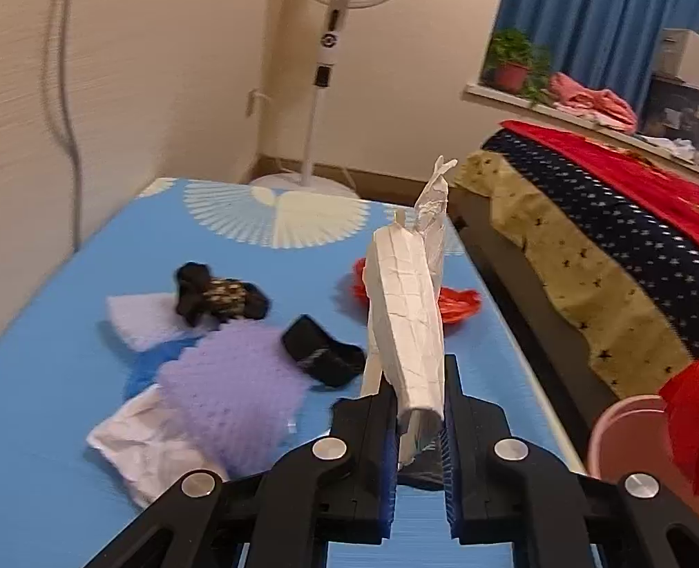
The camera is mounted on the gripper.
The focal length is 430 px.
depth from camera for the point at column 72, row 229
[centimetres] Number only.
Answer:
38.1
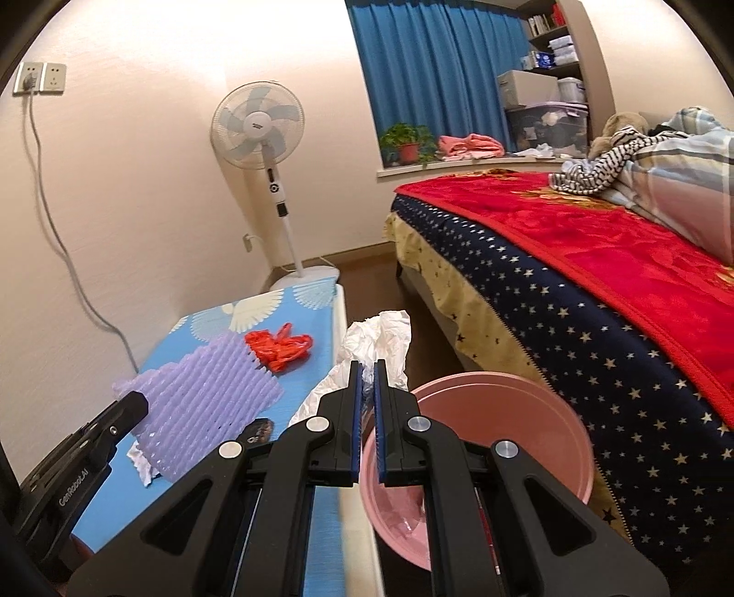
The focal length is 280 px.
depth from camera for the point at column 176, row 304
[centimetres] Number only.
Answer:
66.8
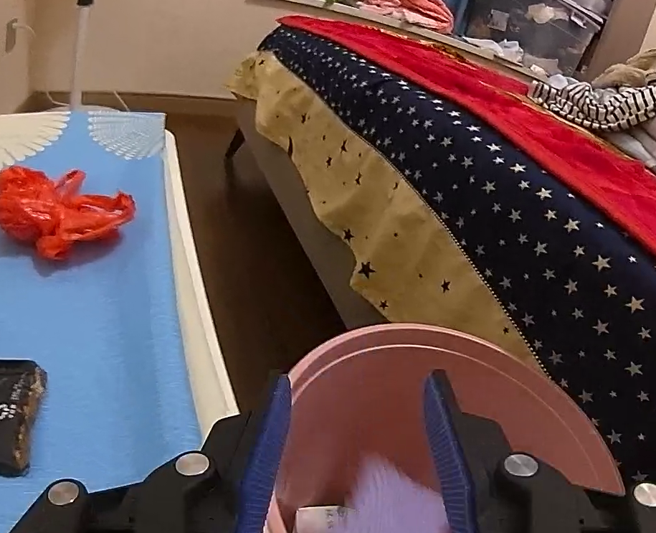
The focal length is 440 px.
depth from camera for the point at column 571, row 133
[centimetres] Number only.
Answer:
42.2
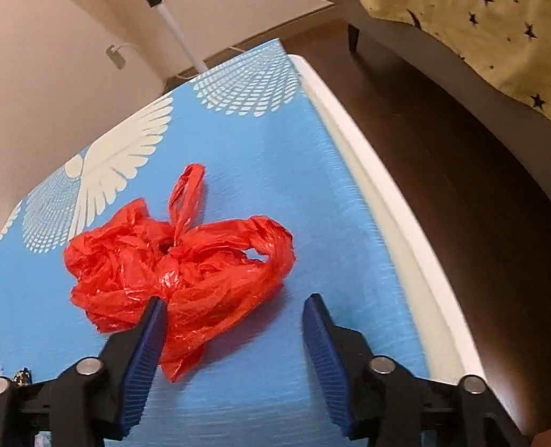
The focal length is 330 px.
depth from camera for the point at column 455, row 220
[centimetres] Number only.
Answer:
51.5
